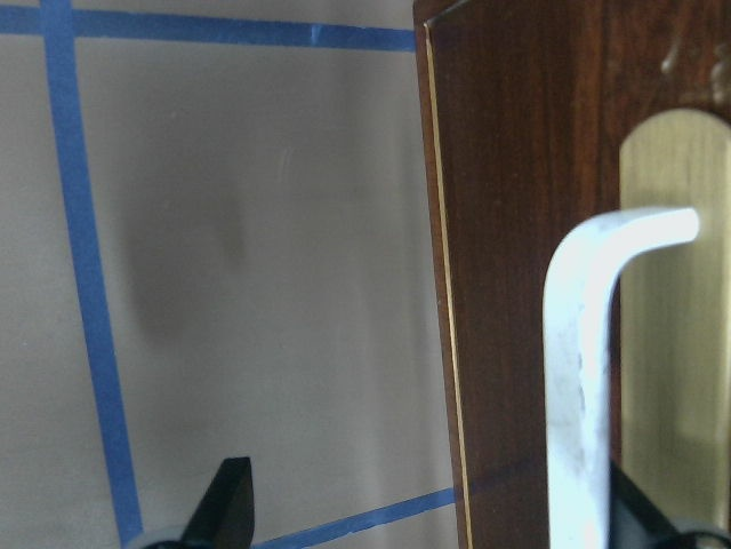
the single whitish handle at column 577, row 379 distance from lens (cm) = 12
the spot at pixel column 150, row 204 vs the spot at pixel column 450, row 533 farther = spot at pixel column 450, row 533
the spot at pixel column 426, row 101 range from camera (cm) = 25
farther target (the spot at pixel column 338, row 120, the spot at pixel column 9, row 344) = spot at pixel column 338, row 120
depth of the spot at pixel column 281, row 410 (cm) = 25
the spot at pixel column 281, row 410 / the single whitish handle at column 577, row 379 distance (cm) = 16
depth of the spot at pixel column 136, row 374 (cm) = 23
